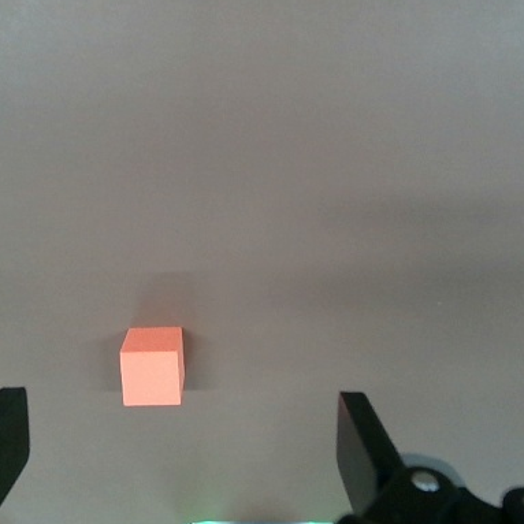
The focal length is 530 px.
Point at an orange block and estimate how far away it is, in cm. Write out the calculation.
Position in the image: (152, 364)
Edges: (151, 327), (151, 405)
Span in pixels = 405 − 327 = 78 px
Actual span ≈ 8.2 cm
Depth = focal length × actual span ÷ span in pixels = 530 × 8.2 ÷ 78 = 55.7 cm
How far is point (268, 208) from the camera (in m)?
0.569
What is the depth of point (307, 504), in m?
0.664
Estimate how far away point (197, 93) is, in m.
0.540
